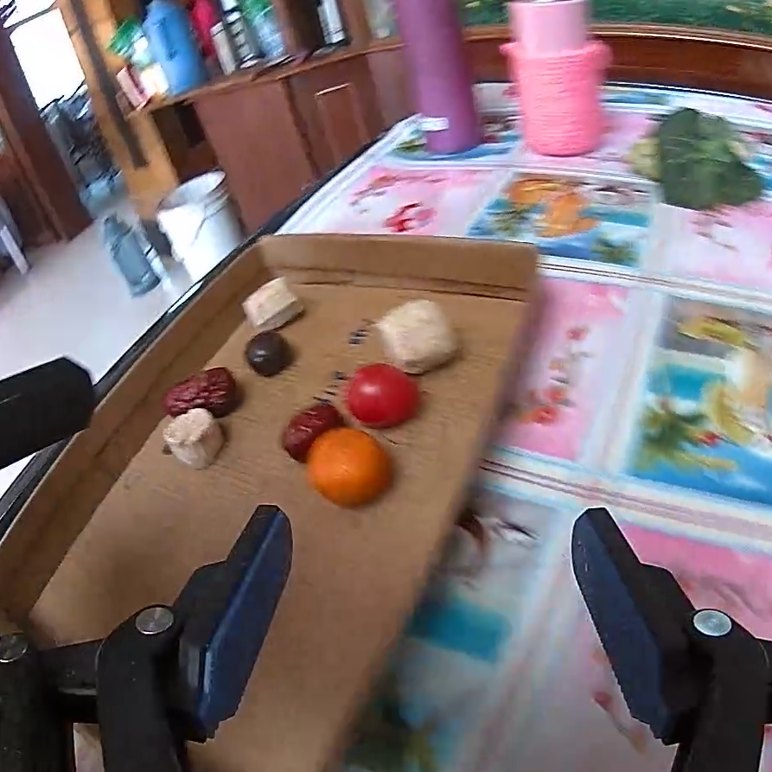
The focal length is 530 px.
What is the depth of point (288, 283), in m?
0.370
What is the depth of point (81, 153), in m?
3.319
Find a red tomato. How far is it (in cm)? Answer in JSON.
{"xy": [382, 397], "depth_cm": 24.1}
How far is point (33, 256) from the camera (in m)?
3.034
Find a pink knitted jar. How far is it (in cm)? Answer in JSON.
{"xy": [559, 88], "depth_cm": 39.8}
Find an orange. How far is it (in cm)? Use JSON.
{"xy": [348, 467], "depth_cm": 21.3}
